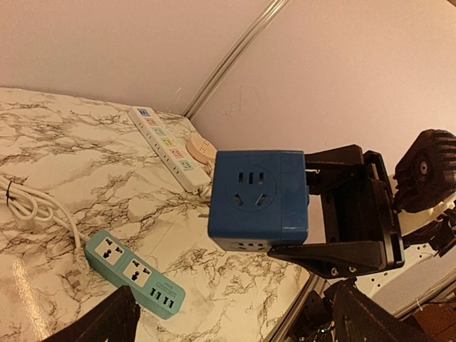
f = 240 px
Which of the teal power strip or the blue cube plug has the larger y coordinate if y increases downward in the image?
The teal power strip.
Switching this landscape shot to portrait by rotating it 90 degrees to the right, is the blue cube plug below or above the teal power strip?
Below.
Which way, left or right, would I slide the gripper in a photo edit to move it away from the teal power strip?
Right.
If the teal power strip and the blue cube plug were towed in a line straight toward the camera, would the teal power strip be in front?
No.
